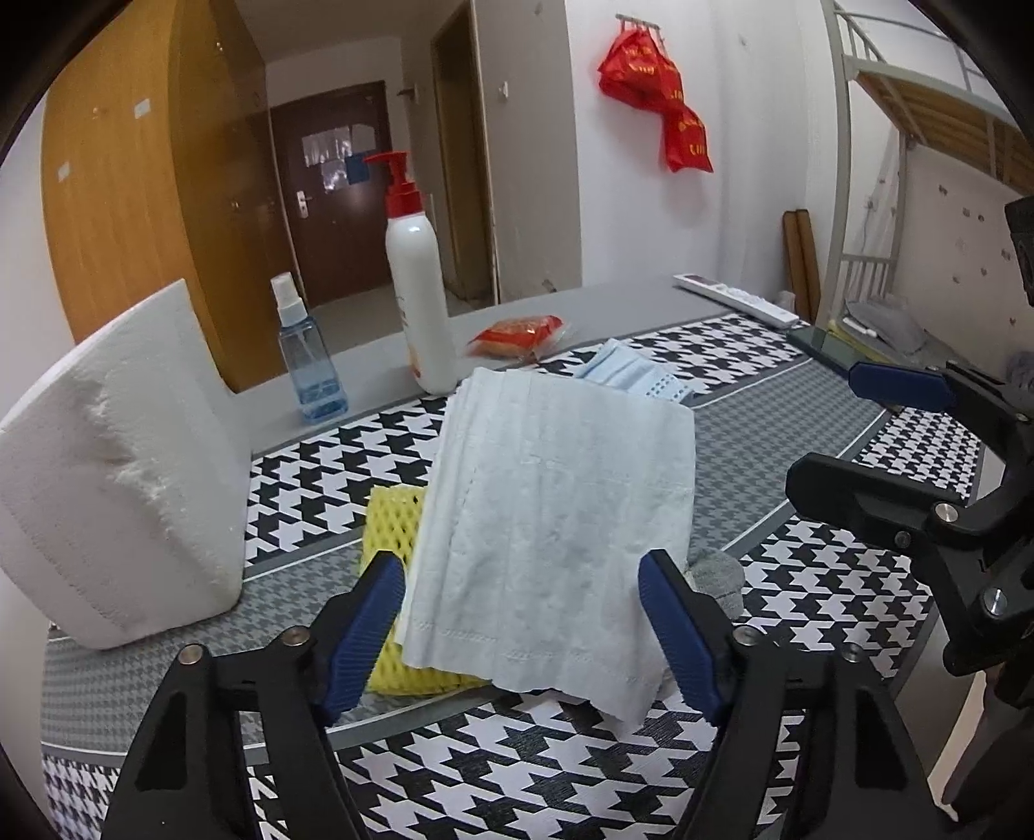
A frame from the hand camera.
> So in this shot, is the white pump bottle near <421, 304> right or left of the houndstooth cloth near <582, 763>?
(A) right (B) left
(B)
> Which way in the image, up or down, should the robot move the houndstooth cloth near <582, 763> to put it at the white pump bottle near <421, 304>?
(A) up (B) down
(A)
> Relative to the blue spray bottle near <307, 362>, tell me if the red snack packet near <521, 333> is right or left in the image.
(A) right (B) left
(A)
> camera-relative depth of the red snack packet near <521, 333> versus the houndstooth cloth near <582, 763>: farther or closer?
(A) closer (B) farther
(B)
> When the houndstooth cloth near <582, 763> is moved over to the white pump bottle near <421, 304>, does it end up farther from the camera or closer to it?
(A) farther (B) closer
(A)
